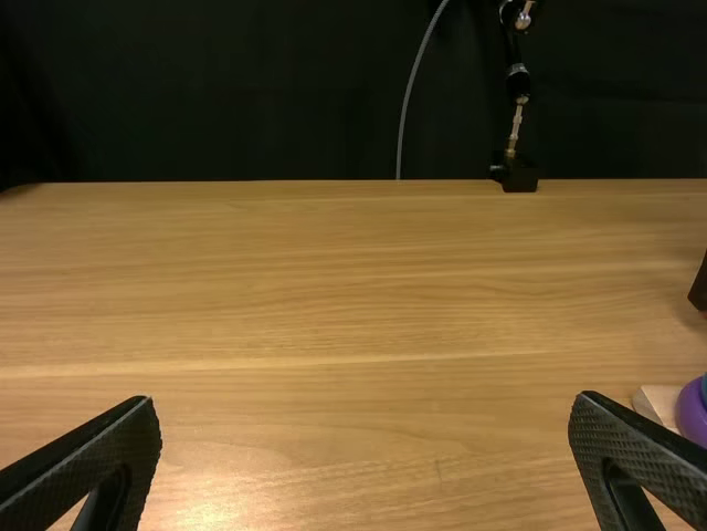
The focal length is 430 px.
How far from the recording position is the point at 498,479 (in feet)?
0.773

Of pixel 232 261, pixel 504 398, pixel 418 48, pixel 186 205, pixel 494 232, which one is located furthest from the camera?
pixel 418 48

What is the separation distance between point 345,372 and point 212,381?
0.296 ft

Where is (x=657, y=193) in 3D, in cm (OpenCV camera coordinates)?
(42.2, -9.9, 60.0)

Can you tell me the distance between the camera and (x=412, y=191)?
57.8 centimetres

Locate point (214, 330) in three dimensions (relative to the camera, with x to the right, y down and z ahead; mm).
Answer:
(-111, 52, 336)

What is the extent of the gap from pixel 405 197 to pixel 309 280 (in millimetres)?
219

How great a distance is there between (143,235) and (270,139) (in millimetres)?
275

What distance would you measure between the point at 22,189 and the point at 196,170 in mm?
224

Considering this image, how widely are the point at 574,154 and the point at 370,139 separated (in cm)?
36.0

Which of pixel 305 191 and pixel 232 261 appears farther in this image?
pixel 305 191

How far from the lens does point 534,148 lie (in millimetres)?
733

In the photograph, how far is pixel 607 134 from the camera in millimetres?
725

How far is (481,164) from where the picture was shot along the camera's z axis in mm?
704

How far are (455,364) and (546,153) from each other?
0.563 m

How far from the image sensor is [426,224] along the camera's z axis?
498 millimetres

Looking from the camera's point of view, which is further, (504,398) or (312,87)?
(312,87)

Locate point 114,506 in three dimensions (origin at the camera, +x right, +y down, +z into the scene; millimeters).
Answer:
(-38, 38, 67)

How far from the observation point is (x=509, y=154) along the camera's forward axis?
0.607 m

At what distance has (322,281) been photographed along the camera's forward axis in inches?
15.53

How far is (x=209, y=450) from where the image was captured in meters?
0.247

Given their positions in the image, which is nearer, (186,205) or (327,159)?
(186,205)

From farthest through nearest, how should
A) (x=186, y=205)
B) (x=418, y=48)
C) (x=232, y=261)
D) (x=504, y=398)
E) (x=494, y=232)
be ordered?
(x=418, y=48) > (x=186, y=205) > (x=494, y=232) > (x=232, y=261) > (x=504, y=398)
